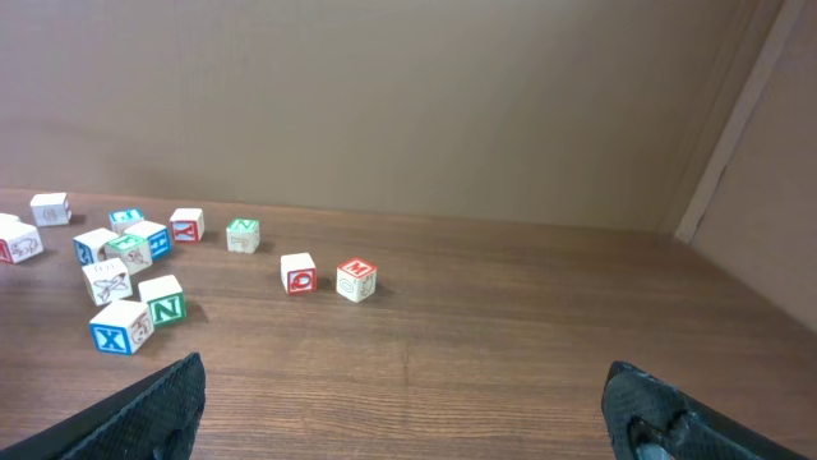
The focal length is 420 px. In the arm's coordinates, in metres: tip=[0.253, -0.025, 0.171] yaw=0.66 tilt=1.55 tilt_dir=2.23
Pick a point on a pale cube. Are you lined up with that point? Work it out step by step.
Pale cube: at (120, 325)
Going straight down, the gripper lands: below the picture
Offset right in the picture ≈ -0.203 m
Offset up in the picture ≈ 0.182 m
Picture right, in the arm's axes = (cos(yaw), sin(yaw)) = (cos(0.66), sin(0.66)) = (0.790, 0.613)
Picture up, in the arm's axes = (-sin(yaw), cos(yaw)) = (-0.613, 0.790)
Move = offset right × picture right + offset up × picture up = -0.203 × (0.790, 0.613) + 0.182 × (-0.613, 0.790) = (-0.272, 0.019) m
Target = tip + move = (0.253, -0.025) + (-0.272, 0.019) = (-0.019, -0.006) m
Length of the move = √((-0.272)² + 0.019²) = 0.273 m
Lined up (within 0.02 m)? 0.273 ≥ 0.02, so no
